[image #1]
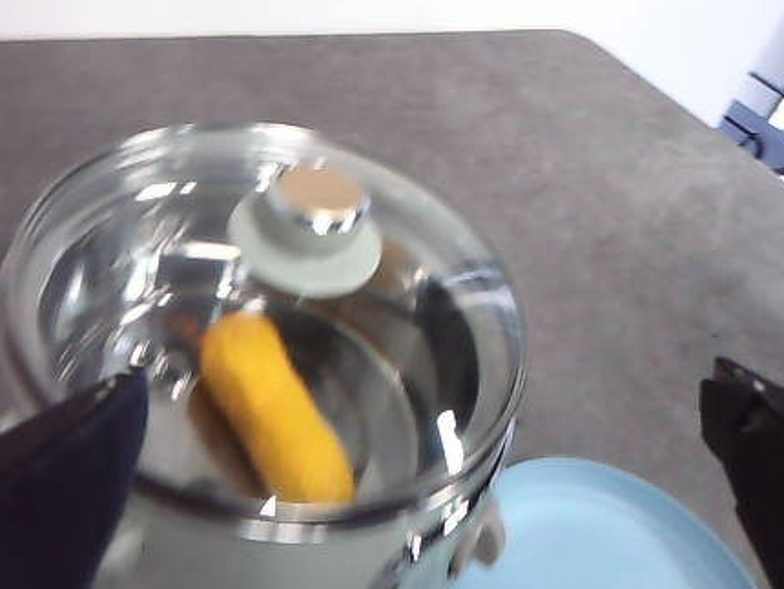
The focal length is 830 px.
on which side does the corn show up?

Left

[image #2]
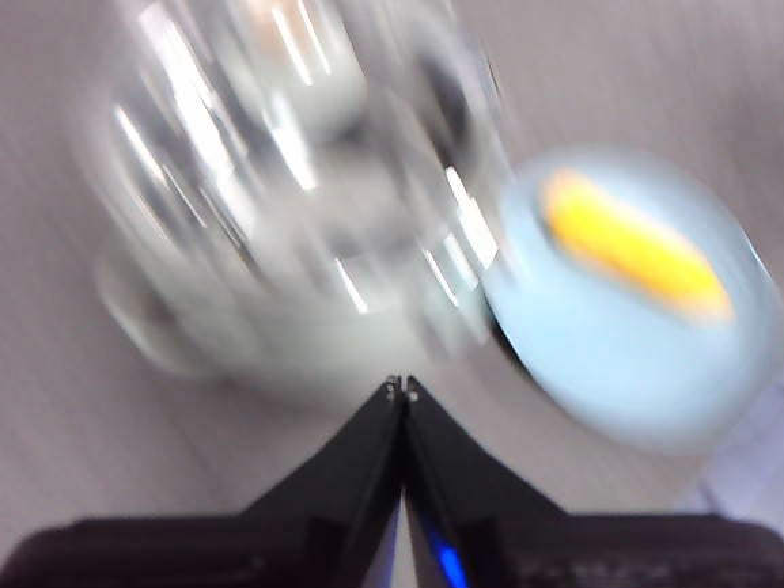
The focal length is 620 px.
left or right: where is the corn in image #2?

Right

